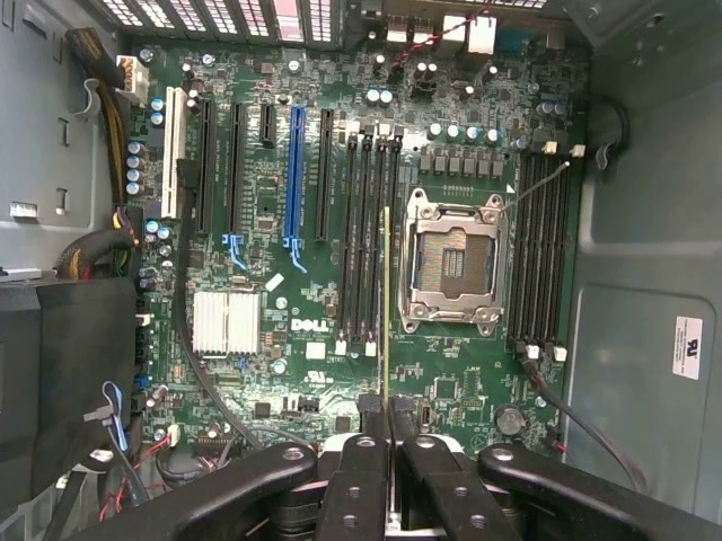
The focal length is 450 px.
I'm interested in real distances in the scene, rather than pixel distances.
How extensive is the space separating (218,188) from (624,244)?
0.891 ft

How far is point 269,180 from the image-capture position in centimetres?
31.2

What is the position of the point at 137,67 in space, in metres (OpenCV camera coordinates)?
(-0.143, -0.134, 0.281)

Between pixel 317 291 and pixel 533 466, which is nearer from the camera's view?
pixel 533 466

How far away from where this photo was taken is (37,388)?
0.196 m

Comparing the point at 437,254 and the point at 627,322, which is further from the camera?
the point at 437,254

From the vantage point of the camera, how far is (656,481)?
0.239 meters

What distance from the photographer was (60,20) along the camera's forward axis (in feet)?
0.774

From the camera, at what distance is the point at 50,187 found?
237 mm

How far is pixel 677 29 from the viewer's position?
0.766 ft

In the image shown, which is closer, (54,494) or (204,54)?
(54,494)

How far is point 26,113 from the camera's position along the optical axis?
0.215 m

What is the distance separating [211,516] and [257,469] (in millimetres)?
15

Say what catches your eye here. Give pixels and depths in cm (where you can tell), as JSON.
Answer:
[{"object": "ram", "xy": [387, 293]}, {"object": "empty processor socket", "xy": [451, 259], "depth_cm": 32.0}]

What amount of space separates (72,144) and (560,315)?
0.340 metres

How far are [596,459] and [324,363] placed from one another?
0.195 meters

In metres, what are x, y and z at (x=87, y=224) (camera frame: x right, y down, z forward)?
(-0.169, -0.032, 0.274)

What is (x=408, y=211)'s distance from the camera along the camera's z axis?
317mm
